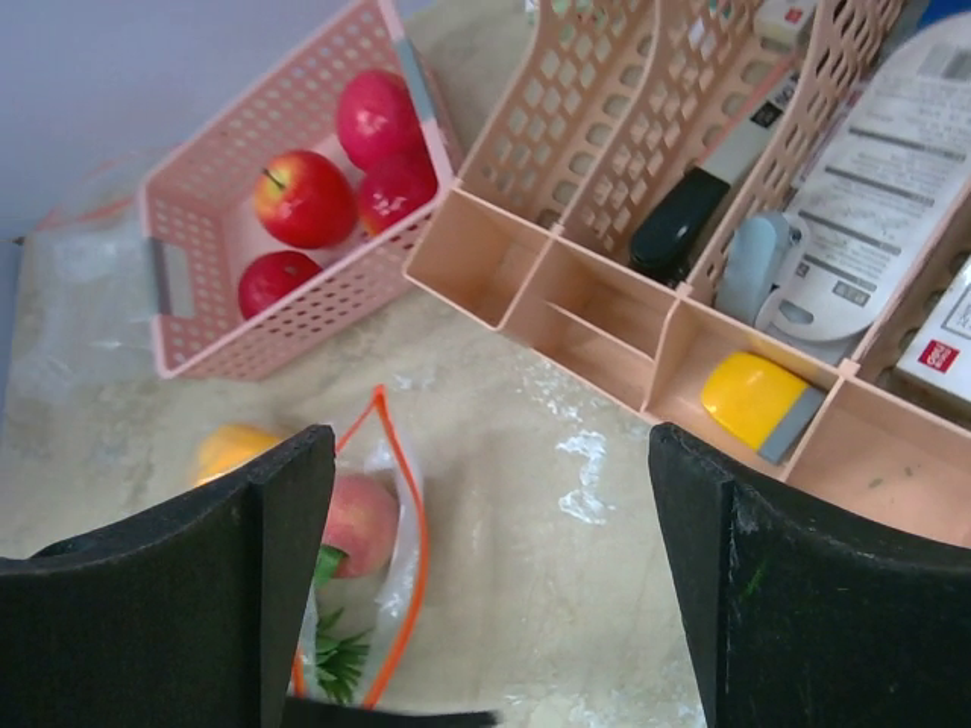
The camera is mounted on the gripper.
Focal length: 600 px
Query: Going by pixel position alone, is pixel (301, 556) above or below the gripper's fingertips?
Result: below
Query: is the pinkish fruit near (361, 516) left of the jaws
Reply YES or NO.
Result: YES
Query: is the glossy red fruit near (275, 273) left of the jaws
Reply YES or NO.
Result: YES
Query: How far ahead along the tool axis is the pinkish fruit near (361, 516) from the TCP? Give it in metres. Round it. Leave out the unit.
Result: 0.09
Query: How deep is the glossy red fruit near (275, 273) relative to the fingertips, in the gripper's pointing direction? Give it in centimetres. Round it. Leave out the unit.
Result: 26
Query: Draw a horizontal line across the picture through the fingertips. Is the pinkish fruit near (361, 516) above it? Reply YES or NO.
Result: NO
